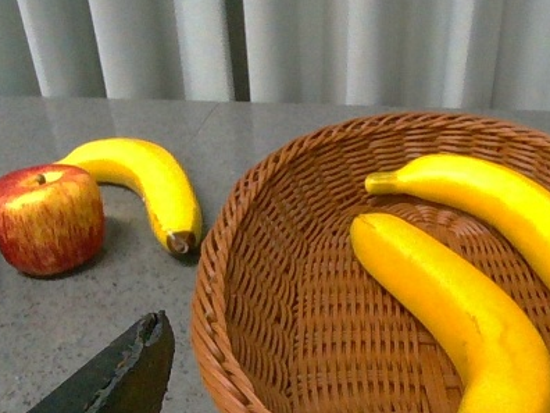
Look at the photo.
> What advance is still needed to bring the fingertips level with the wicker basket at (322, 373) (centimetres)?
11.6 cm
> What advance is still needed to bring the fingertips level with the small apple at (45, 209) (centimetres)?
21.2 cm
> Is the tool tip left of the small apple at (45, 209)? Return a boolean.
false
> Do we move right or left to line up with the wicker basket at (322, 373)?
left
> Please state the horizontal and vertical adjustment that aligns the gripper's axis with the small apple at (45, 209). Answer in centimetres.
left: 18.5 cm, down: 10.4 cm
